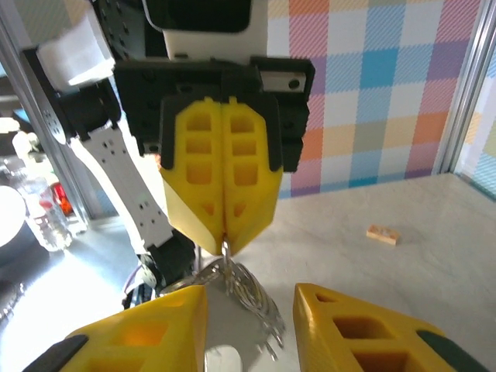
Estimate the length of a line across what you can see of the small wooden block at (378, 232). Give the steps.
True span: about 6.4 cm
Opposite edges: (368, 229), (398, 239)
Apparent span = sqrt((398 - 368)^2 + (239 - 229)^2) = 32 px
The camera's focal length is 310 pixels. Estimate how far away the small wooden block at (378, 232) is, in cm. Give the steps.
Depth = focal length * true span / apparent span = 310 * 6.4 / 32 = 62.0 cm
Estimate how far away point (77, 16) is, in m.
0.59
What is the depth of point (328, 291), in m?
0.08
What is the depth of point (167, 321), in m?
0.07
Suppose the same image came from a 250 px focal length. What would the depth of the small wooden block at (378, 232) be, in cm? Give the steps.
Depth = focal length * true span / apparent span = 250 * 6.4 / 32 = 50.0 cm
